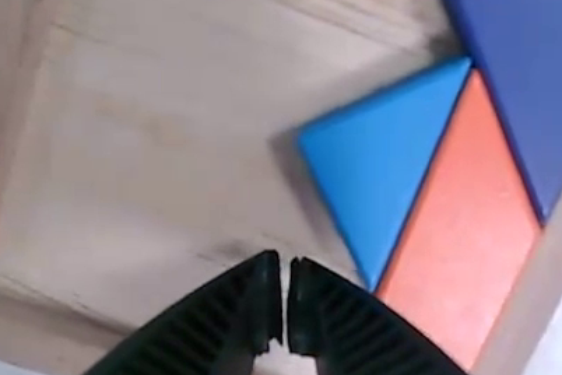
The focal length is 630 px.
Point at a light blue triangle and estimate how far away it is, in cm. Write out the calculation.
Position in the image: (368, 151)
Endpoints: (305, 125), (422, 175)
Size in the image = √((422 - 305)² + (175 - 125)²) = 127 px
Actual size ≈ 2.3 cm
Depth = focal length · actual size / size in the image = 630 · 2.3 / 127 = 11.4 cm
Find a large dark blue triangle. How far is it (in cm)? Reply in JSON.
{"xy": [548, 11], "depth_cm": 10.7}
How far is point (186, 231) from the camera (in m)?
0.125
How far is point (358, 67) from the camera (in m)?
0.116
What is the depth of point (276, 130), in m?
0.119
